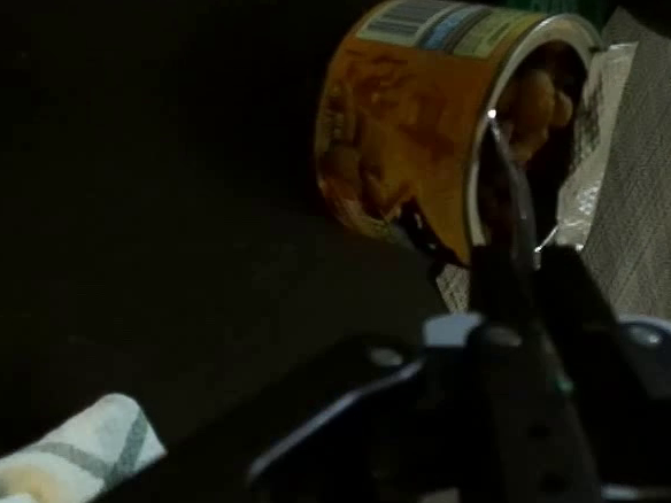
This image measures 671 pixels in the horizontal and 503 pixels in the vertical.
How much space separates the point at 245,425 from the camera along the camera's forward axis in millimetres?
105

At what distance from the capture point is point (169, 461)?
0.099 m

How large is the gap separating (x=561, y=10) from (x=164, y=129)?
206mm

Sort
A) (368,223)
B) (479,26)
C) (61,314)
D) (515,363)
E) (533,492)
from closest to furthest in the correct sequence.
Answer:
(533,492)
(515,363)
(61,314)
(479,26)
(368,223)

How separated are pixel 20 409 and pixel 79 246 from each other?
43 mm

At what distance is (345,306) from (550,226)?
0.078 meters

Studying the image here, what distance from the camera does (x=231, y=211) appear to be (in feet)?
0.826

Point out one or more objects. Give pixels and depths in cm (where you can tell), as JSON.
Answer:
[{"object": "spoon", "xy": [516, 190]}, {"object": "can", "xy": [402, 122], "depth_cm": 24.0}]

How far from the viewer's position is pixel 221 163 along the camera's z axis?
9.58 inches

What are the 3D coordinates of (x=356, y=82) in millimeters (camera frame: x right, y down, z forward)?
(7, -52, 254)

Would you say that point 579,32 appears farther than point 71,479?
Yes

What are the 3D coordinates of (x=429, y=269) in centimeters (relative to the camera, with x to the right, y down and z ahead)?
(3.8, 0.7, 34.4)

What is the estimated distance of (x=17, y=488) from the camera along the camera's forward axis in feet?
0.613

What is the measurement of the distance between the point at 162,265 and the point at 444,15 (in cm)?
11.2

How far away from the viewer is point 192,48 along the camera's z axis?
225 mm

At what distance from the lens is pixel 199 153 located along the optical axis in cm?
23.6

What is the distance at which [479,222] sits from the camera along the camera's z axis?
0.783 feet

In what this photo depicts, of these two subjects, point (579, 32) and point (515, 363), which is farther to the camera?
point (579, 32)
